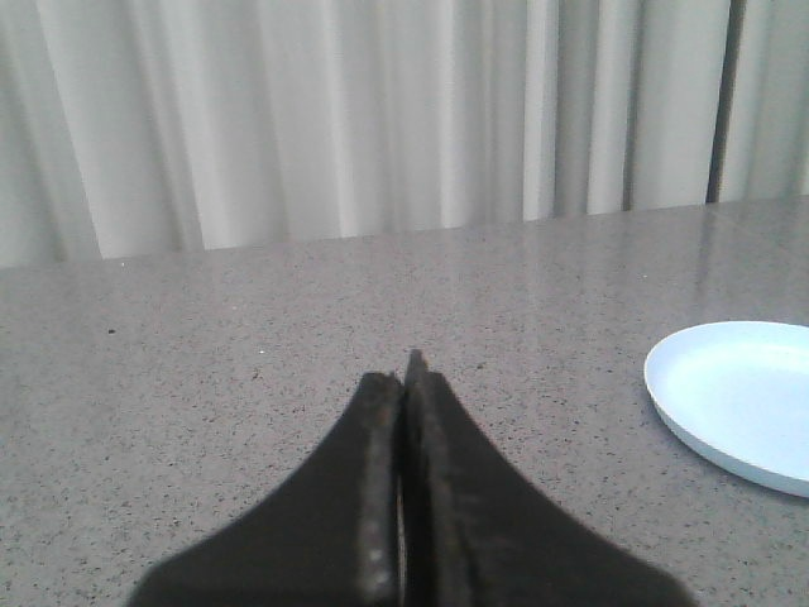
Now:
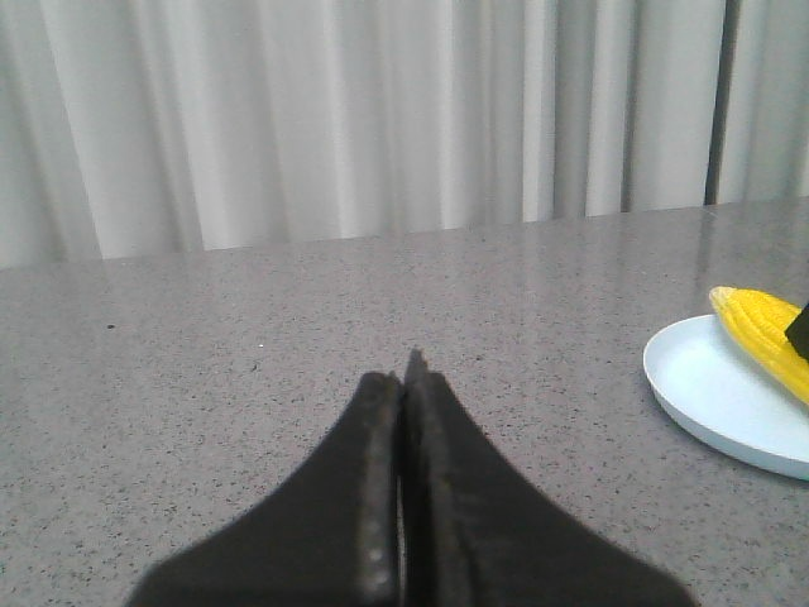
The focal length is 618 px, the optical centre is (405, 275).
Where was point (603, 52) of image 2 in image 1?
[606, 50]
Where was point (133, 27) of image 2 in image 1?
[130, 26]
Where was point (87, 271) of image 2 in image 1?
[87, 271]
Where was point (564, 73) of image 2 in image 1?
[566, 72]
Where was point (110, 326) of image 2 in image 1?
[111, 331]
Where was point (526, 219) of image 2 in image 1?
[527, 218]
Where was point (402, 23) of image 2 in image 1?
[403, 21]
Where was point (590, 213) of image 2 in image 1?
[592, 211]
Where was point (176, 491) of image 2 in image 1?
[179, 506]
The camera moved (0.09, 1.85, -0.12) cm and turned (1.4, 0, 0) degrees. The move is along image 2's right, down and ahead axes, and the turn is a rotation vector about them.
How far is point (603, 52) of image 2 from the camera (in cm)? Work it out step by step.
Same point in image 1: (606, 50)
Lens distortion: small
Corrected for the turn = (606, 50) rotated by (-1.4, 0, 0) degrees = (604, 67)
Parallax in y = 67 - 52 = 15 px
Pixels from centre = 67 - 275 = -208 px
Depth = (focal length · move down - pixels from centre · move ahead) / parallax = (618 · 1.85 - (-208) · (-0.12)) / 15 = (1143.3 - 24.96) / 15 = 1118.34 / 15 = 74.6 cm
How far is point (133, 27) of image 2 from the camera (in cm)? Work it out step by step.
Same point in image 1: (130, 26)
Lens distortion: small
Corrected for the turn = (130, 26) rotated by (-1.4, 0, 0) degrees = (133, 43)
Parallax in y = 43 - 27 = 16 px
Pixels from centre = 43 - 275 = -232 px
Depth = (focal length · move down - pixels from centre · move ahead) / parallax = (618 · 1.85 - (-232) · (-0.12)) / 16 = (1143.3 - 27.84) / 16 = 1115.46 / 16 = 69.7 cm
